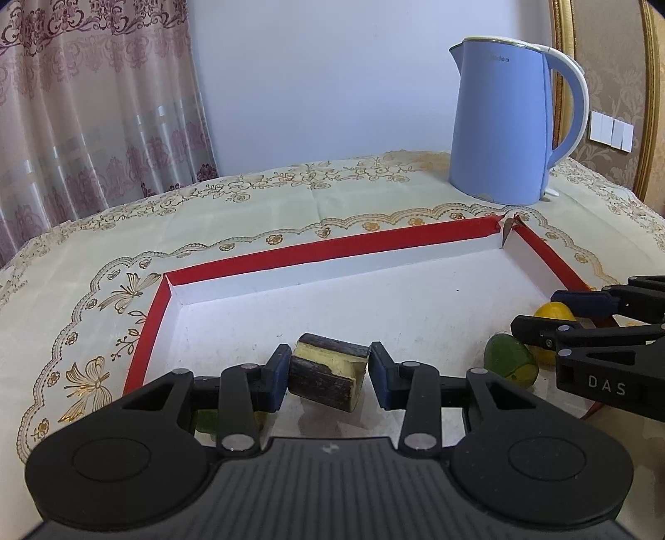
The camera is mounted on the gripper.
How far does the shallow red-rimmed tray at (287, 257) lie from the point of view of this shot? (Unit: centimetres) Maybe 24.7 centimetres.
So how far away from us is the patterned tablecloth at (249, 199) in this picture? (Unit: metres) Close to 0.428 metres.
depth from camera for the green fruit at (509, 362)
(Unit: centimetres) Estimated at 14.8 centimetres.
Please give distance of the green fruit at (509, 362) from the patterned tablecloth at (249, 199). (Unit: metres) Around 0.387 metres.
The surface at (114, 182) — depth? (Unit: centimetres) About 76.4 centimetres.
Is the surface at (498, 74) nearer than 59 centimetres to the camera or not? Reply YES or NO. YES
